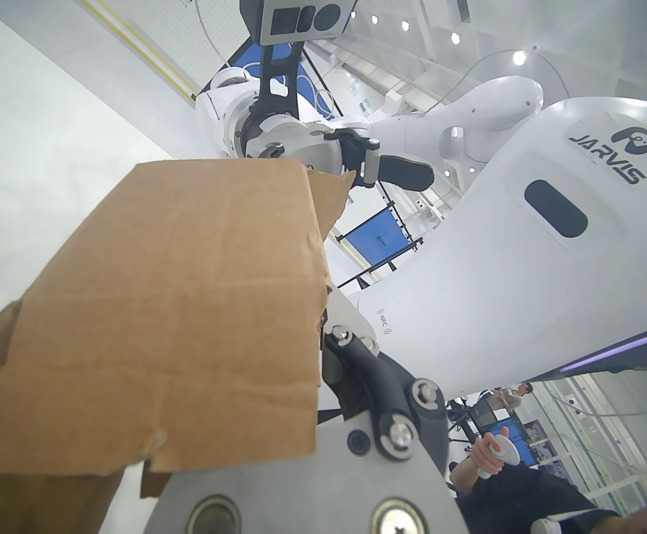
Along the viewing direction, how far away is point x=568, y=207?
Approximately 19.7 centimeters
For this image, is point x=478, y=343 less than 20 centimeters away from the camera?
No
Is it the case that point x=89, y=115 is closer to the camera than point x=528, y=62?
Yes
Judge whether point x=384, y=59 lies more than 350 centimeters away from the camera.
Yes
What distance is point x=268, y=87 from the camera at?
Approximately 20.3 centimeters
Not the pixel distance, the real one: how far is point x=268, y=87 from point x=89, y=115?
Approximately 41.4 centimeters
Measure the straight-line distance from point x=478, y=343 to point x=384, y=59.
Approximately 692.7 centimeters
Taking depth into account, what's the distance between point x=568, y=207 and point x=528, y=62?
Approximately 488.8 centimeters
